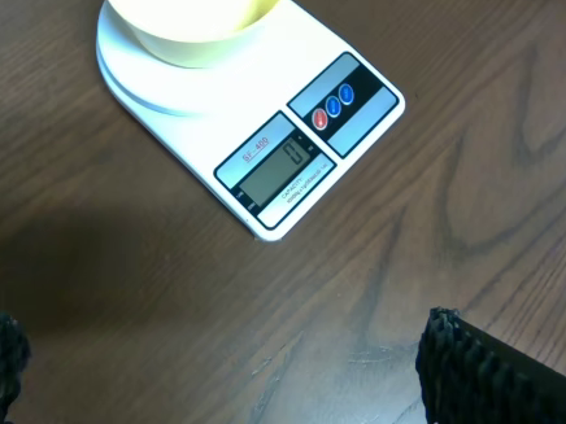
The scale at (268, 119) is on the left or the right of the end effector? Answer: Right.
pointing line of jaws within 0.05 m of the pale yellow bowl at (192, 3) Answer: Nope.
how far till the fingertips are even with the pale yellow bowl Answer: 0.250 m.
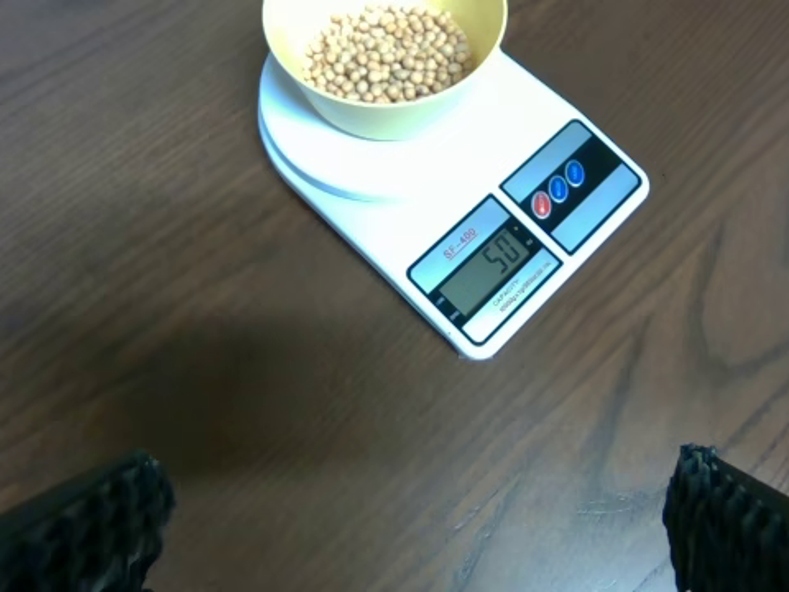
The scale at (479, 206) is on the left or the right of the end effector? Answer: Right.
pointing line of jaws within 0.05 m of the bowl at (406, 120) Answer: Yep.
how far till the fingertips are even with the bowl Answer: 0.198 m.
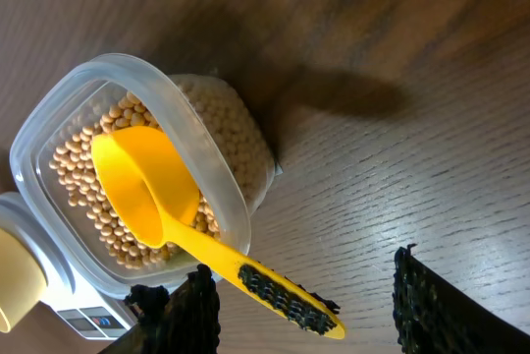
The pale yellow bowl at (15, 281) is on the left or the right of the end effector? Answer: Left.
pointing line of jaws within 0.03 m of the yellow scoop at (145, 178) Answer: Nope.
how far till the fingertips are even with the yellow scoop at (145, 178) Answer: 0.059 m.
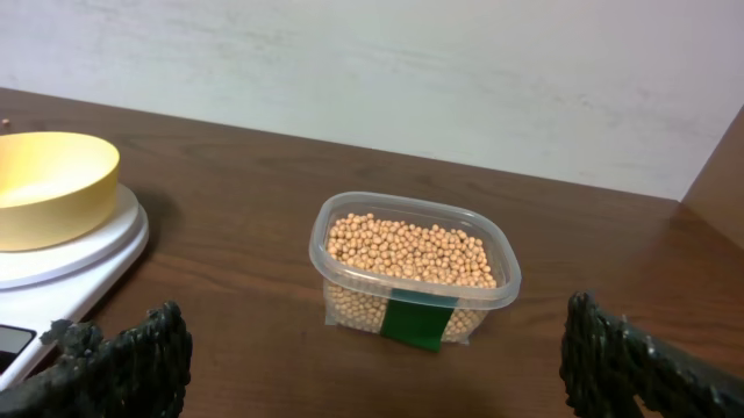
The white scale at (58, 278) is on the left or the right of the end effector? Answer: Left.
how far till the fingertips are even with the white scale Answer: 0.149 m.
